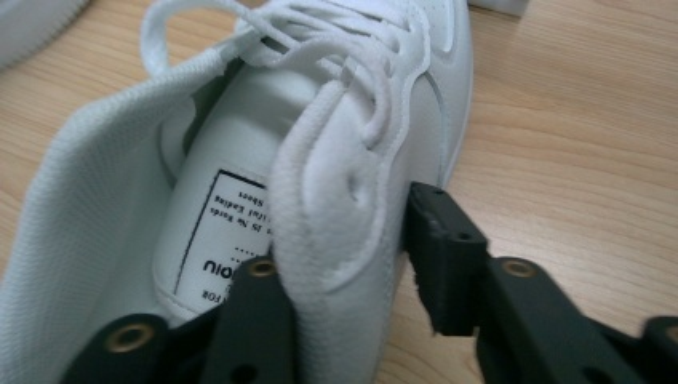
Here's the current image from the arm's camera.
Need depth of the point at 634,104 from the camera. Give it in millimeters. Around 181 mm.
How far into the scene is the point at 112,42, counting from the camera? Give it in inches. I'd estimate 8.8 in.
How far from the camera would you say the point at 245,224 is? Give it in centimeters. 9.6 cm, roughly.
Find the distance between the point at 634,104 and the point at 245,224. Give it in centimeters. Looks like 20.8 cm.
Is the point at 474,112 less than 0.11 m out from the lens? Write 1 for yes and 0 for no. 0
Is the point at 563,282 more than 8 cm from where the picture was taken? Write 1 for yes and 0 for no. 1
